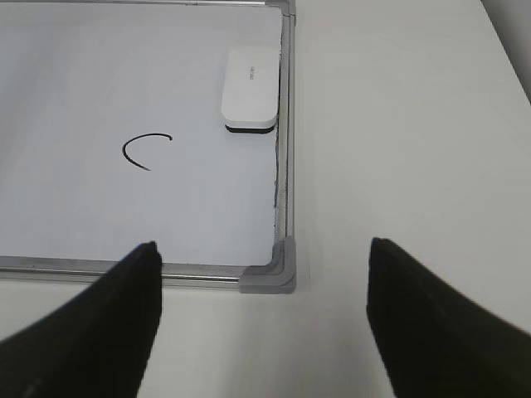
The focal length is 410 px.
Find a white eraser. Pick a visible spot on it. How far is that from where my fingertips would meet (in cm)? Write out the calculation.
Where the fingertips would meet: pixel (263, 269), depth ≈ 12.1 cm
White eraser: pixel (250, 103), depth ≈ 44.9 cm
Ahead = object depth - fingertip depth = 44.9 - 12.1 = 32.8 cm
Right of the fingertips ≈ -1.8 cm
Down from the fingertips ≈ -11.4 cm
Distance = √(ahead² + right² + down²) = √(32.8² + (-1.8)² + (-11.4)²) = 34.8 cm
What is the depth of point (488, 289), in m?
0.346
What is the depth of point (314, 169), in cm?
42.8
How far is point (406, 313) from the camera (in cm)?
9.5
